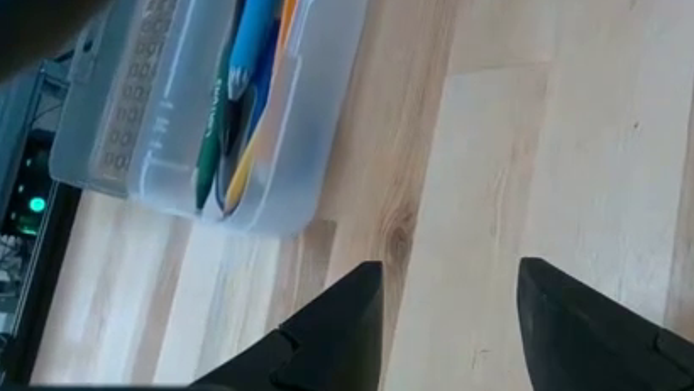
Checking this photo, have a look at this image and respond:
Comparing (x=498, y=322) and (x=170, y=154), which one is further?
(x=170, y=154)

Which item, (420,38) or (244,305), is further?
(244,305)

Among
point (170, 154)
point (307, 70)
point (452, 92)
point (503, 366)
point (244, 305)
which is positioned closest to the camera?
point (503, 366)

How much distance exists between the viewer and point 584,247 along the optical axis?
145mm

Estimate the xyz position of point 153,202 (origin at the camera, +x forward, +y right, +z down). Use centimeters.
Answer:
(32.0, -10.8, 0.4)

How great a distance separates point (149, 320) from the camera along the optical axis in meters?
0.341

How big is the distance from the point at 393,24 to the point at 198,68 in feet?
0.457

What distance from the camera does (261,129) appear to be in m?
0.219

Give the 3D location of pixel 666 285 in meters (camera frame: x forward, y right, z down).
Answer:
(0.127, 0.078, 0.022)

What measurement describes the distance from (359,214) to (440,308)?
0.056 m

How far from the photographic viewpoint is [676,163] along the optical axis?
13.1 centimetres

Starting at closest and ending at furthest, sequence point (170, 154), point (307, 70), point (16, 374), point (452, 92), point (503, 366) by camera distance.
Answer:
1. point (503, 366)
2. point (452, 92)
3. point (307, 70)
4. point (170, 154)
5. point (16, 374)

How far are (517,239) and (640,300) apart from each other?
0.041m

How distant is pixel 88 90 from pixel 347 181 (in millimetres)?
281

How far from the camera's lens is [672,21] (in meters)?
0.140

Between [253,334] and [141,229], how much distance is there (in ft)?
0.535

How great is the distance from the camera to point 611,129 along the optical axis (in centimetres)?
14.6

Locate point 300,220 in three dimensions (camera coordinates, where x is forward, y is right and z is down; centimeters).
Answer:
(24.4, -2.0, 1.1)

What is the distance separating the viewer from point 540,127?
164mm

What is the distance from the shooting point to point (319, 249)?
0.233 m

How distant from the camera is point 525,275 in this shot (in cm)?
9.6

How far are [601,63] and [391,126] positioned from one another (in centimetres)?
8.5

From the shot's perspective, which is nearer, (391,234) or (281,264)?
(391,234)
